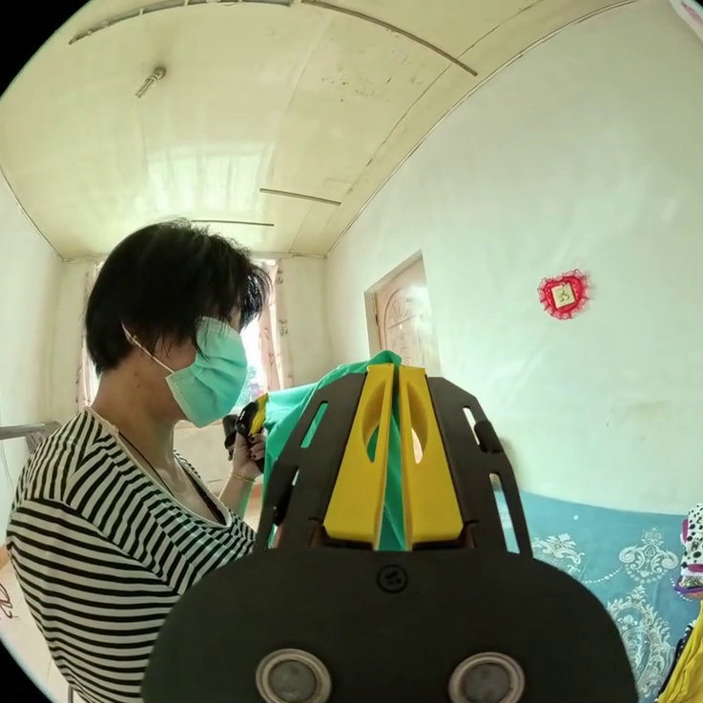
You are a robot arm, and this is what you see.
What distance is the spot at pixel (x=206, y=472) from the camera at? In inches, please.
The range from the camera to the spot at pixel (x=206, y=472) is 151.1 inches.
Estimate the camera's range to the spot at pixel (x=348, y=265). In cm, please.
In this image, the depth of the spot at pixel (x=348, y=265) is roughly 423.1 centimeters.
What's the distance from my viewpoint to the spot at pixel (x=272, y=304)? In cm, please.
The spot at pixel (x=272, y=304) lies at roughly 467.2 centimeters from the camera.
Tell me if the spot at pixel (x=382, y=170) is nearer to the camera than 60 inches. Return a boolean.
false
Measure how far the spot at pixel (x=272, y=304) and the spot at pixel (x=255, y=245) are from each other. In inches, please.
Between the spot at pixel (x=272, y=304) and the spot at pixel (x=255, y=245), the distance is 44.0 inches.
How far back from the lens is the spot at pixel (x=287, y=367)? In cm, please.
The camera sees the spot at pixel (x=287, y=367) at a depth of 464.0 centimeters.
